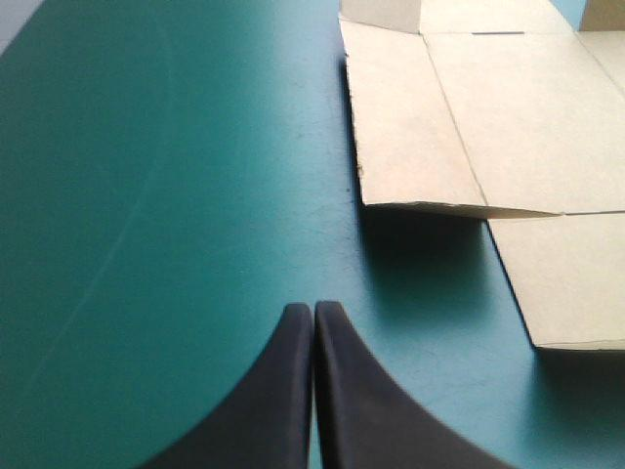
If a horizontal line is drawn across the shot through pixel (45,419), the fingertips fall above it.
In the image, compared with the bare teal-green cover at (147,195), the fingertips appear lower.
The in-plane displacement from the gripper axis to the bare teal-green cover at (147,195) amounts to 12 cm to the left and 5 cm down.
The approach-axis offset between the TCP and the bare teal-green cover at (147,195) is 25 cm.
